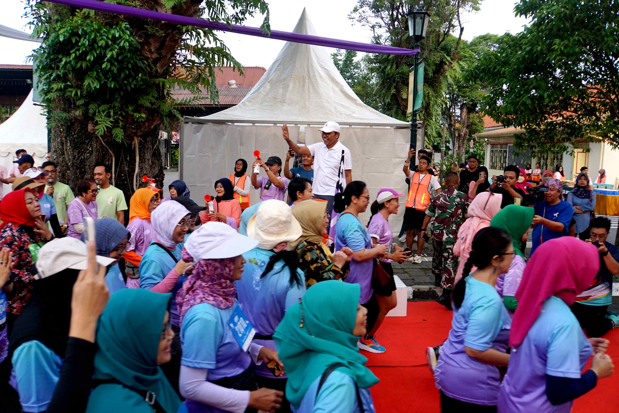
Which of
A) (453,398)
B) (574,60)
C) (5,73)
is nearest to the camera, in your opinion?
(453,398)

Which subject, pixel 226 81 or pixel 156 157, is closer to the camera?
pixel 156 157

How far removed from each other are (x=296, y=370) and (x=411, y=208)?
21.2 feet

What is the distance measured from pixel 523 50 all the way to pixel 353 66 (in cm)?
2813

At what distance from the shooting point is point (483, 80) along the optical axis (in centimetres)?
906

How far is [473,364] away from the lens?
8.06 feet

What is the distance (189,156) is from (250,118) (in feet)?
5.11

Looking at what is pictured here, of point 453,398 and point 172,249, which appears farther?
point 172,249

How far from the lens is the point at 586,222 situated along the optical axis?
23.3 feet

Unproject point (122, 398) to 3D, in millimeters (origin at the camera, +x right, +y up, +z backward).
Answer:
(-694, -715, -1601)

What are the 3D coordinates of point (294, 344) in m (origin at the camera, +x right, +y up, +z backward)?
(-0.07, -0.61, -1.90)

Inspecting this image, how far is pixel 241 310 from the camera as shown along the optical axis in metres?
2.35

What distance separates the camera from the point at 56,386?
1419 mm

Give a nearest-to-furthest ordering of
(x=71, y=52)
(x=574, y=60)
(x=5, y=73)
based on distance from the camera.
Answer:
(x=71, y=52), (x=574, y=60), (x=5, y=73)

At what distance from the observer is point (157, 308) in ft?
5.54

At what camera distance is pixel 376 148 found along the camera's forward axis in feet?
31.2

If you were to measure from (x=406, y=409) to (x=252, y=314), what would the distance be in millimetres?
1754

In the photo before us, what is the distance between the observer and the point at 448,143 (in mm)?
33969

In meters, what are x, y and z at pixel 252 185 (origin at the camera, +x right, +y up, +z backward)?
(-0.98, 0.36, -7.31)

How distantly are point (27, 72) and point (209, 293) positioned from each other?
23.0 m

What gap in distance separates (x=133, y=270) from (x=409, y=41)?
1962 centimetres

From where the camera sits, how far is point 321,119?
9203mm

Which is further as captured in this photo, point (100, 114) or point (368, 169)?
point (368, 169)
